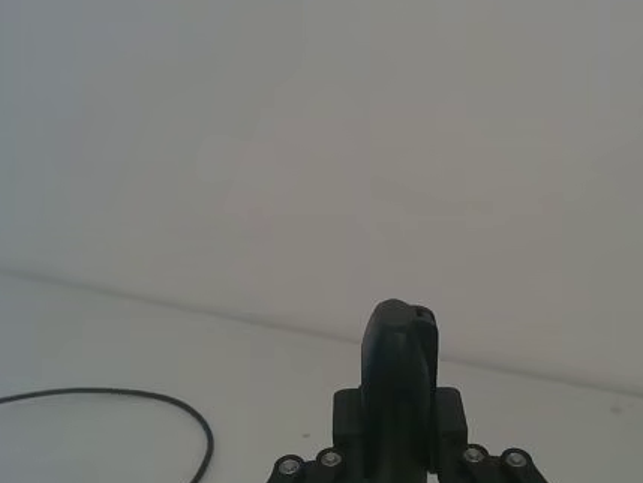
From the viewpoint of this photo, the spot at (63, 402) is 536 millimeters away.
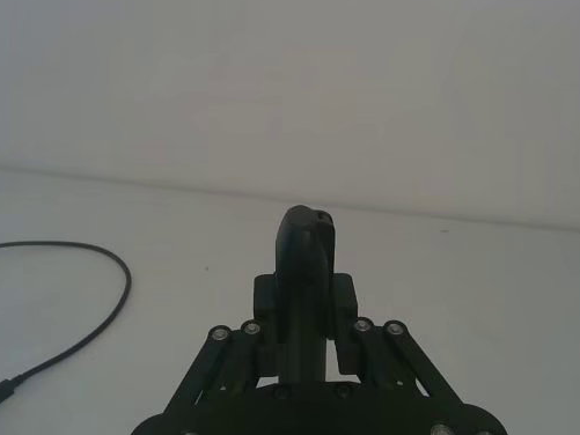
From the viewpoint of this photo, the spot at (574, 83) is 472 millimeters away.
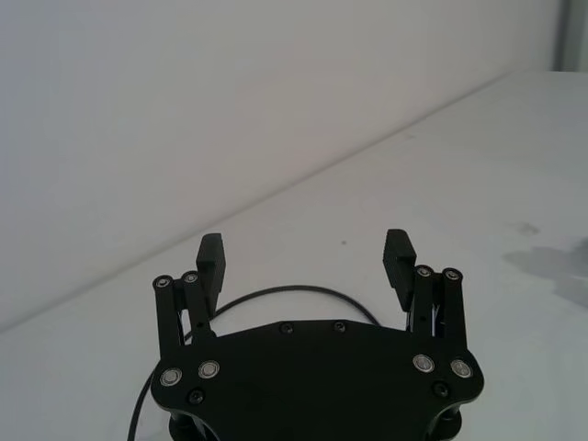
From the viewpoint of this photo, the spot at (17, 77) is 349 millimeters away.
